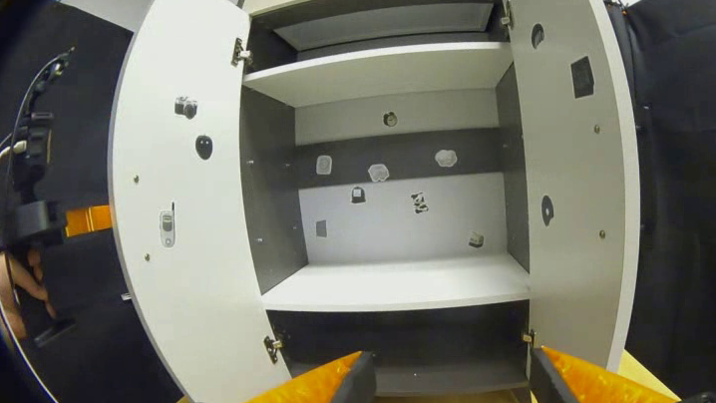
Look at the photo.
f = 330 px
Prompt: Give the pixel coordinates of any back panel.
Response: <405, 195>

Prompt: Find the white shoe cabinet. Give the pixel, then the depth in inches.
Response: <395, 284>, 23.4 inches

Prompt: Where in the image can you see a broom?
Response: can't see any broom

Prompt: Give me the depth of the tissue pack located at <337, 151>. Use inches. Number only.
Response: not in view

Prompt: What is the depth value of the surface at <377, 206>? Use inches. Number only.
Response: 30.6

